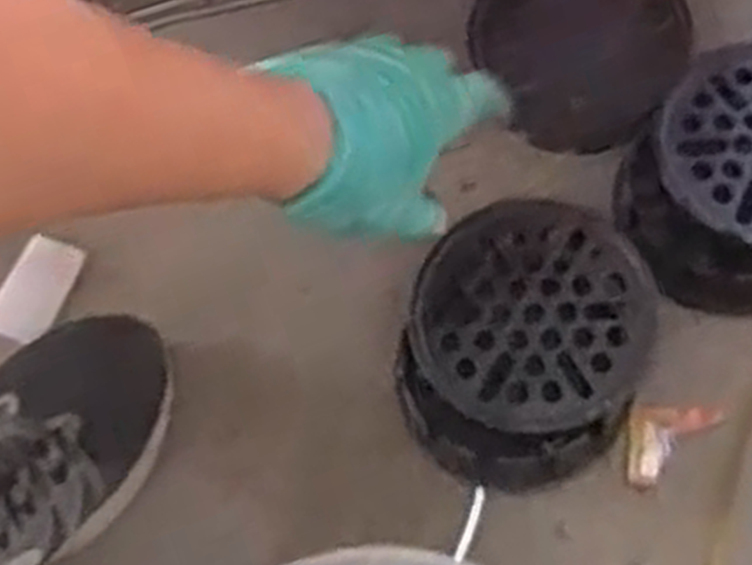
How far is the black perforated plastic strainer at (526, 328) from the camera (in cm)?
71.1
